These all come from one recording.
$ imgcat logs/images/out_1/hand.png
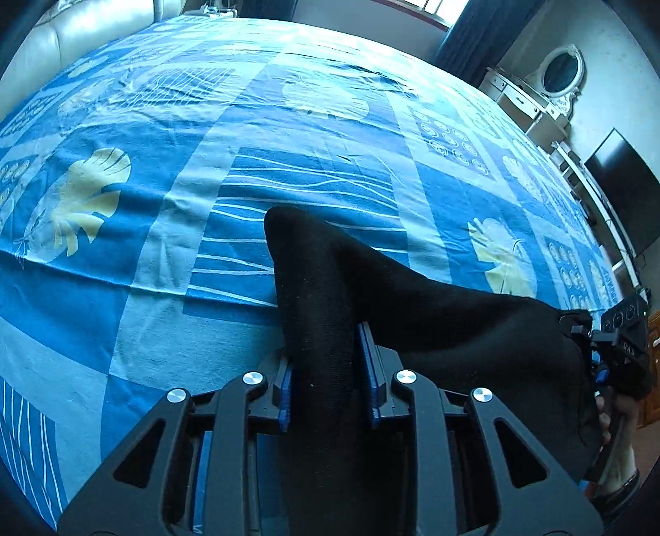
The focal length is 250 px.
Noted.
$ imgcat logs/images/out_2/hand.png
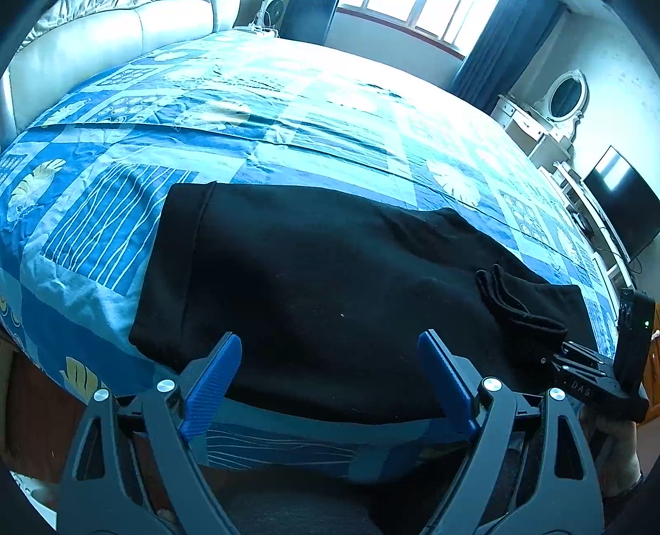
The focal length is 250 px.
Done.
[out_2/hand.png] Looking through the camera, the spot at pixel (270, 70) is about 21.2 inches away.
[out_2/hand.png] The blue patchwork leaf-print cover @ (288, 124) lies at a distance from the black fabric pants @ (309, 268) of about 11.6 inches.
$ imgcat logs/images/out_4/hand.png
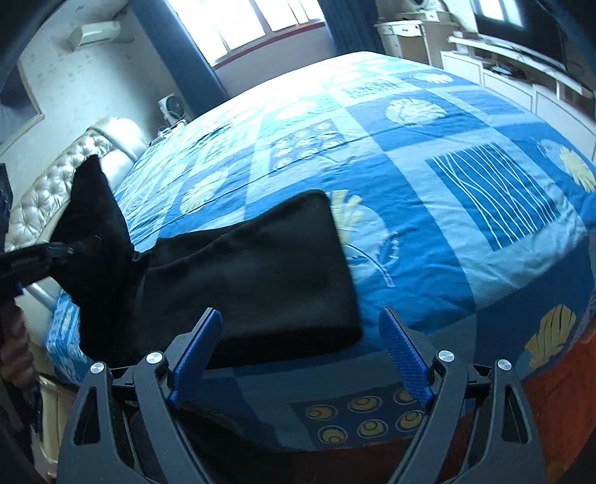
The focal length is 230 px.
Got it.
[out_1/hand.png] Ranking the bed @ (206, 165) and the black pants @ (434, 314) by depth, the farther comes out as the bed.
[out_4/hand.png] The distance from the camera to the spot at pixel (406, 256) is 7.8 inches.
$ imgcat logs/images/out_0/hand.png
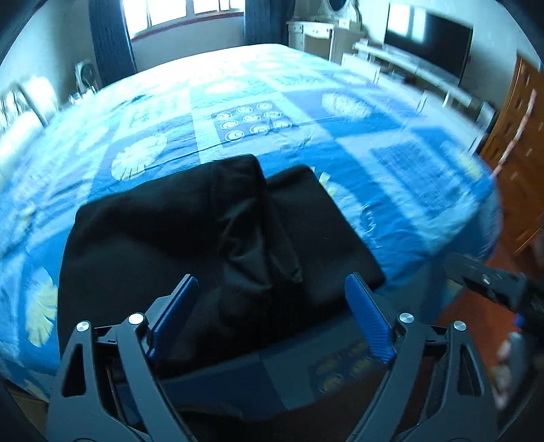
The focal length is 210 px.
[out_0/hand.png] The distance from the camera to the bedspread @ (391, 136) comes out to 13.9 inches.
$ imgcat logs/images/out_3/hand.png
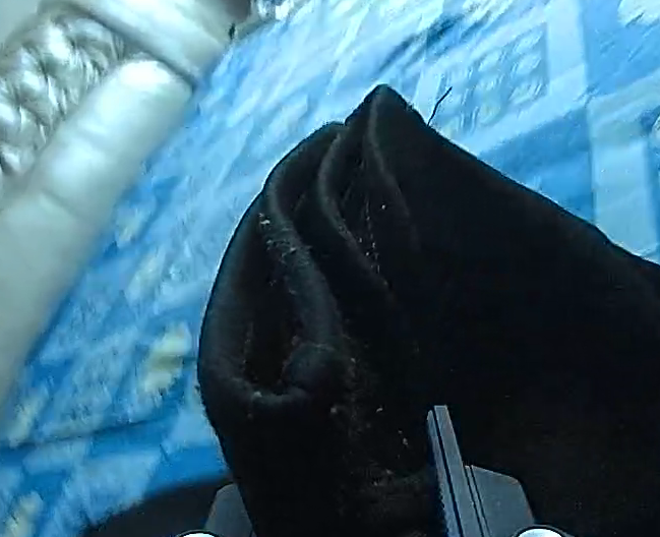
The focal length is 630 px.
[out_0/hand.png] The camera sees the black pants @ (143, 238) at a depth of 6.7 inches.
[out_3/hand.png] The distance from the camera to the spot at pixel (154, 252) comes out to 41.3 inches.
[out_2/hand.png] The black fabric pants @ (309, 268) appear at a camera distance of 7.2 inches.
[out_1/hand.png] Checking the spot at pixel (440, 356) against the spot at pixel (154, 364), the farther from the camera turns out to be the spot at pixel (440, 356).
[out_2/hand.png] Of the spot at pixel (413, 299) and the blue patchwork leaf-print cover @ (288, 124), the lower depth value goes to the spot at pixel (413, 299).
